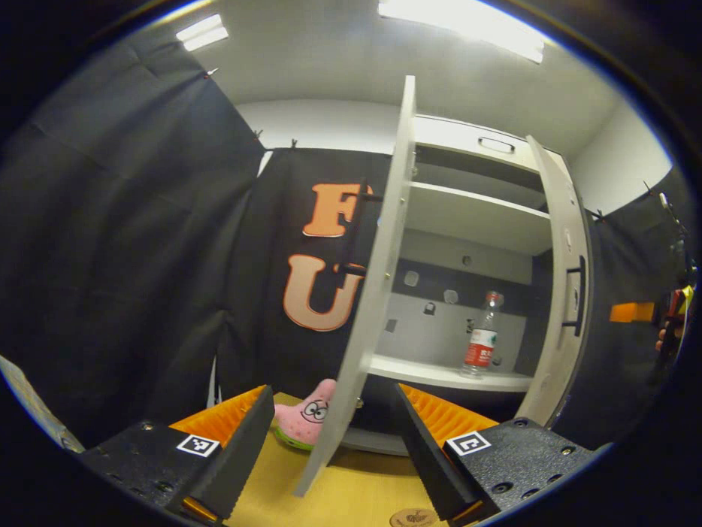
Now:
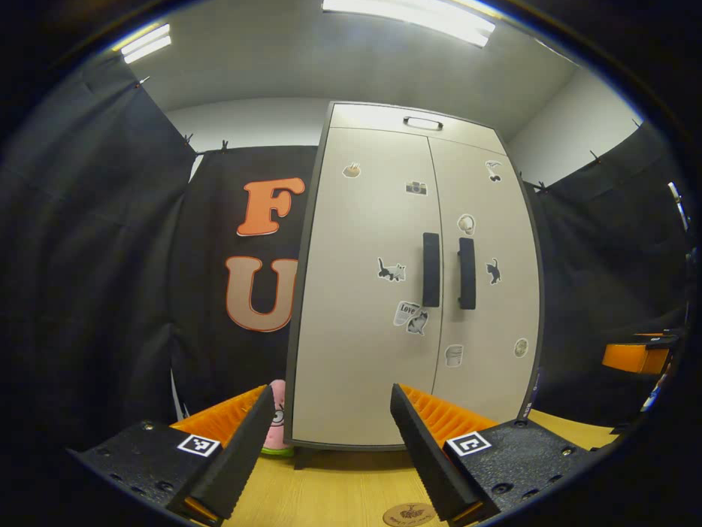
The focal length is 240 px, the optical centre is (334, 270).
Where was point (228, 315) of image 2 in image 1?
[284, 311]
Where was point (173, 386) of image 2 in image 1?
[213, 373]
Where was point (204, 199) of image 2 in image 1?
[271, 195]
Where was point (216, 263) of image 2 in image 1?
[279, 259]
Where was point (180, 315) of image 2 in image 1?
[234, 304]
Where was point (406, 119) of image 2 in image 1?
[481, 140]
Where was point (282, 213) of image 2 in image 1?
[349, 217]
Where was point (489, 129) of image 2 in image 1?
[557, 155]
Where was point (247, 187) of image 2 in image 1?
[316, 188]
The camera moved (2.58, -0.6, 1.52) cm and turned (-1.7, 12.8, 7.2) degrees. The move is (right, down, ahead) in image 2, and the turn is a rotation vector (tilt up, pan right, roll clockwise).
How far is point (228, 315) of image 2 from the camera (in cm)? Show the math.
Same point in image 1: (284, 311)
Lens distortion: too large to triangulate
Estimated depth ≈ 88.5 cm
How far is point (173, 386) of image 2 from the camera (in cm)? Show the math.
Same point in image 1: (213, 373)
Lens distortion: too large to triangulate
Estimated depth ≈ 68.8 cm
